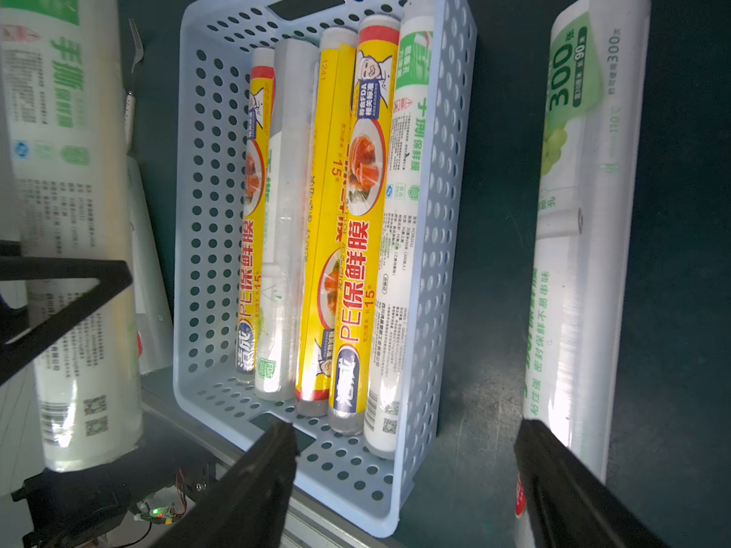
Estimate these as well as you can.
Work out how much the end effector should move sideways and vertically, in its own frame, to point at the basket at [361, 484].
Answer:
2.9cm left, then 13.3cm down
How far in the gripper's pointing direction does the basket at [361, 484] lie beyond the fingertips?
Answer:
6.7cm
